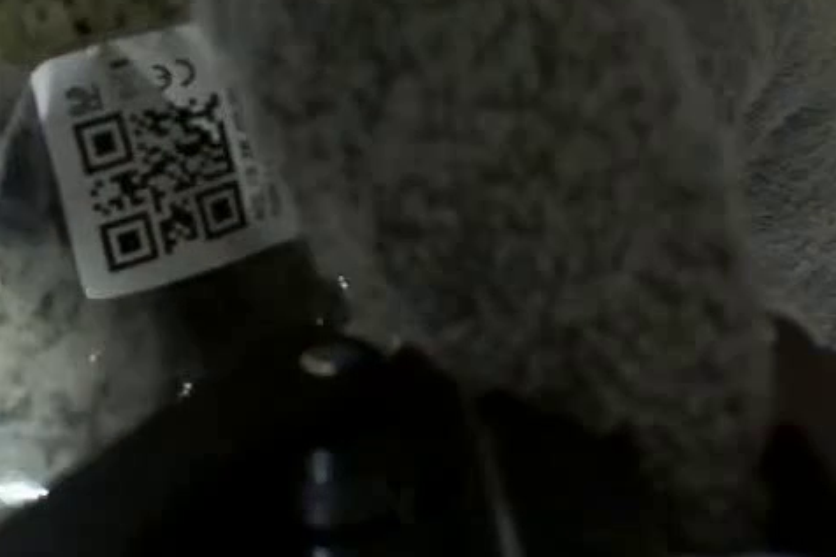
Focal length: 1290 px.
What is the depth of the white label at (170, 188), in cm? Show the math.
Physical span ≈ 4.9 cm
Opposite edges: (125, 37), (196, 274)
Span in the image = √((196 - 125)² + (274 - 37)²) = 247 px
Distance from the camera = focal length × physical span / span in the image = 1290 × 4.9 / 247 = 25.6 cm
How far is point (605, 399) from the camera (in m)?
0.114
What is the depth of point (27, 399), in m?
0.277
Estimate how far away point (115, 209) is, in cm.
25.1
